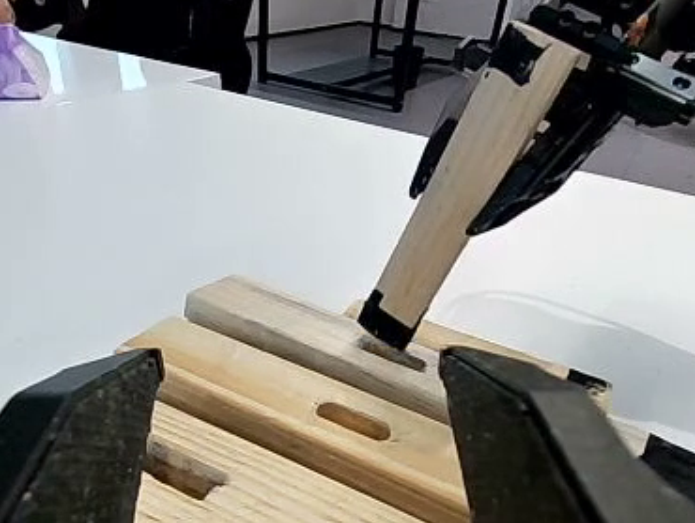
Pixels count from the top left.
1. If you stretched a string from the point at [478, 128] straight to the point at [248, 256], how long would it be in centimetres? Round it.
roughly 18 centimetres
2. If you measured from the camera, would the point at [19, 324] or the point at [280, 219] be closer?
Looks like the point at [19, 324].
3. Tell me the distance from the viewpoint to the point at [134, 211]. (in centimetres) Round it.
41 centimetres, roughly.
